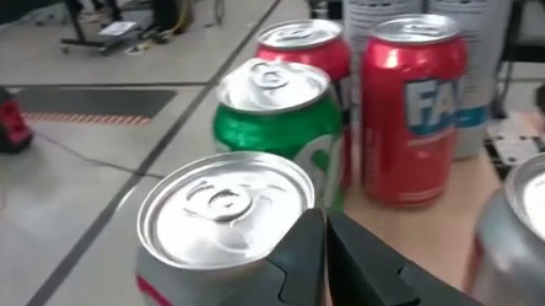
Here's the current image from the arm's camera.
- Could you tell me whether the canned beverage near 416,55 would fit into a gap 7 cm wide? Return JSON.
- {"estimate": true}
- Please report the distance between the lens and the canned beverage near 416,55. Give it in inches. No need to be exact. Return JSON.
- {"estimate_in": 9}
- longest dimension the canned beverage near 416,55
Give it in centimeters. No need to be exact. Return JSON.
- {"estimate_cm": 13}
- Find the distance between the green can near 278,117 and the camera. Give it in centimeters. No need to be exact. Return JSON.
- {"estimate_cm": 17}
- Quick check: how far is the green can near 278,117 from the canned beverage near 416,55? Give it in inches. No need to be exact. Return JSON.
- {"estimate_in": 4}
